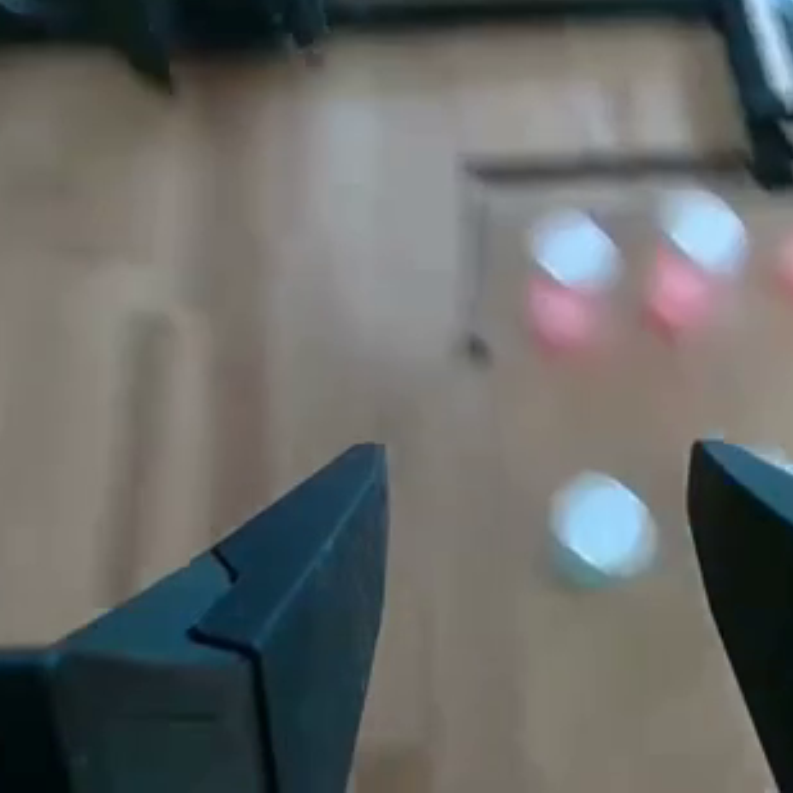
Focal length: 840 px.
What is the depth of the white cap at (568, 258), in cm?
30.4
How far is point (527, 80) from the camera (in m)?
0.590
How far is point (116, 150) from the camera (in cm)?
55.6
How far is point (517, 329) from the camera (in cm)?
34.5
